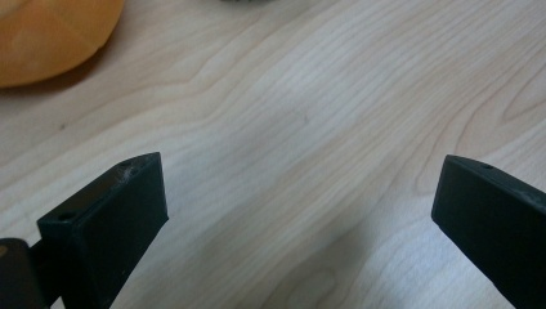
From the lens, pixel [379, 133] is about 14 centimetres away.
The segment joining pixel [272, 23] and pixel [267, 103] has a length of 6 centimetres.
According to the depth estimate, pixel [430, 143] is 14 centimetres from the camera.
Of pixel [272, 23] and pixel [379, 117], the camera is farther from pixel [272, 23].
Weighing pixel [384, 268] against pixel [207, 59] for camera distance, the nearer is pixel [384, 268].
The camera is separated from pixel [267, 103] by 15 centimetres.
